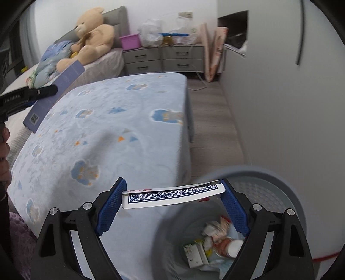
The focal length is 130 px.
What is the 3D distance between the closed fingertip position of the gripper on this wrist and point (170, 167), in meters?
0.092

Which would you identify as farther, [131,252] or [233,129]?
[233,129]

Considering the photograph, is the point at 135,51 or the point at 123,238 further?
the point at 135,51

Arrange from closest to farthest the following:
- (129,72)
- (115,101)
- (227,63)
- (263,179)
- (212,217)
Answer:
(263,179) < (212,217) < (115,101) < (227,63) < (129,72)

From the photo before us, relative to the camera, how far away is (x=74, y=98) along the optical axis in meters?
0.468

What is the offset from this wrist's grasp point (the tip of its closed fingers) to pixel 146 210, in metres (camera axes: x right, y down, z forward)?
(-0.039, 0.059, 0.046)

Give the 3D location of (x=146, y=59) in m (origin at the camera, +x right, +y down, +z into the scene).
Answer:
(-0.301, -0.965, 1.264)

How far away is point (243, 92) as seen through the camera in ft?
2.413

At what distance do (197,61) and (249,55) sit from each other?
0.803 metres

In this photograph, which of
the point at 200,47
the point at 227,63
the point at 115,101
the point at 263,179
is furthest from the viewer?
the point at 200,47

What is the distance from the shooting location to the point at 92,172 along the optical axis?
221mm

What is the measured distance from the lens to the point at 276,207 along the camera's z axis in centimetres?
18.1

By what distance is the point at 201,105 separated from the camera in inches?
43.86

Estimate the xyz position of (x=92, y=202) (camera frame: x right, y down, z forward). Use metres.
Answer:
(-0.137, 0.099, 0.182)

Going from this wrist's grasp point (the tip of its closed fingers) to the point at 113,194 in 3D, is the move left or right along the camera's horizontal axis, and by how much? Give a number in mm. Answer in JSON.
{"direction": "left", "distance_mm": 43}

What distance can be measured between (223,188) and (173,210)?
0.274 feet

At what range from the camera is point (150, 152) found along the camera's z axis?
243 mm

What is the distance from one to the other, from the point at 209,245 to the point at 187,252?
6.1 centimetres

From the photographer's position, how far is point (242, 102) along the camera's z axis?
0.772m

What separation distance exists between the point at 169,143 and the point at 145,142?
48 millimetres

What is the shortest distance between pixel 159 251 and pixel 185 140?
0.787ft

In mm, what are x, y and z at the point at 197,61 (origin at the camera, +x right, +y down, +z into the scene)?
(270, -923, 1234)

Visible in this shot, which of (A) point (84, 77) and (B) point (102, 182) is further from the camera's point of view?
(A) point (84, 77)

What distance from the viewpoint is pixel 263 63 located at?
438mm

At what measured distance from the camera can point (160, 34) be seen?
1.010 m

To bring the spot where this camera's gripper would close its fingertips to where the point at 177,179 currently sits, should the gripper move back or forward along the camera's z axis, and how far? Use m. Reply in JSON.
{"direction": "forward", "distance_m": 0.082}

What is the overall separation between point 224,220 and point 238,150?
1.850 ft
